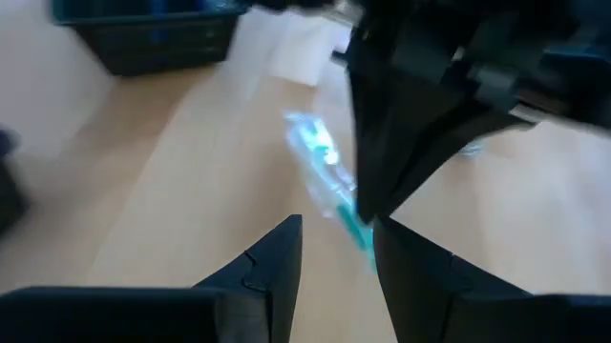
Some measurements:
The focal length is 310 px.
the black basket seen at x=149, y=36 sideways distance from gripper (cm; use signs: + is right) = -11
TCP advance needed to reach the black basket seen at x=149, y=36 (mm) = 120
